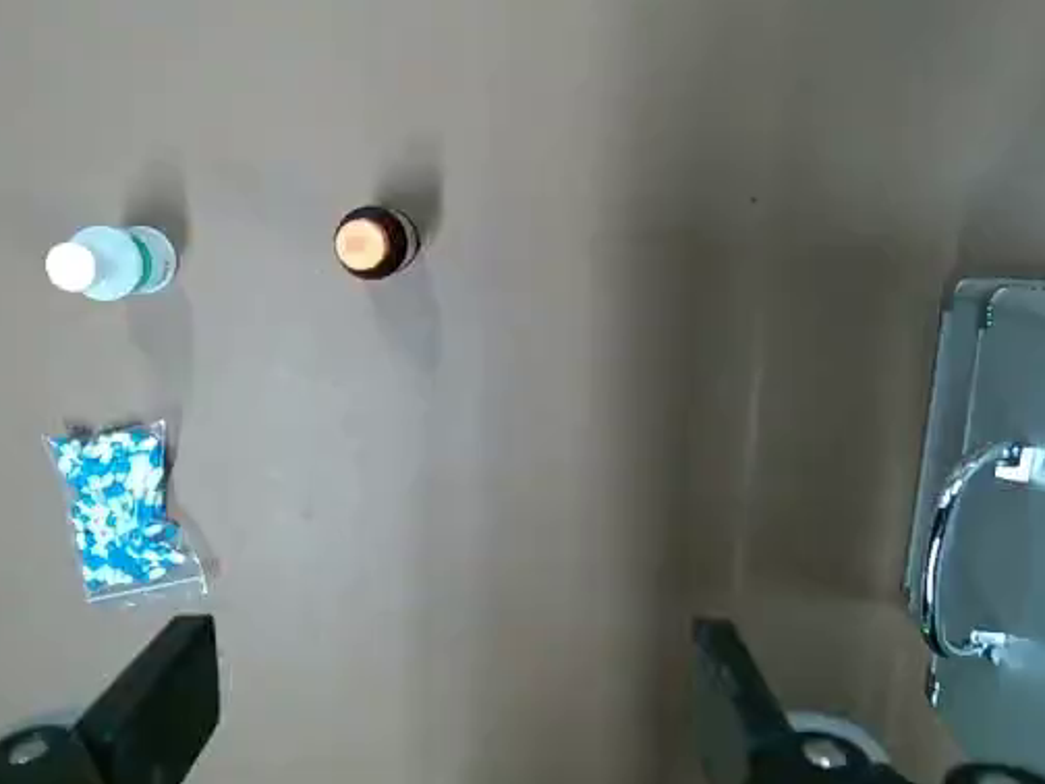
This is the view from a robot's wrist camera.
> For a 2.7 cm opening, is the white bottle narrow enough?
no
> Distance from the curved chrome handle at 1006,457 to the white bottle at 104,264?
about 49.8 cm
